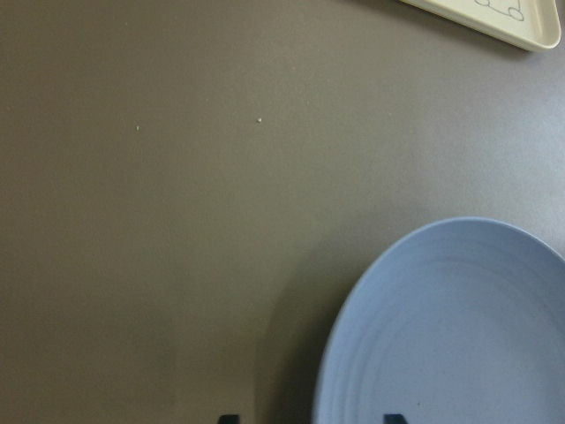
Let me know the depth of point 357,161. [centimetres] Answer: 25.2
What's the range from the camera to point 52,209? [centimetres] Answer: 18.1
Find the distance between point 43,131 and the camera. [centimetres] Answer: 18.8
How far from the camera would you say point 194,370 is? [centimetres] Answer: 18.6
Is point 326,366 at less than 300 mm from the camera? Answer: Yep
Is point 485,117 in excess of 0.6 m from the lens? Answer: Nope
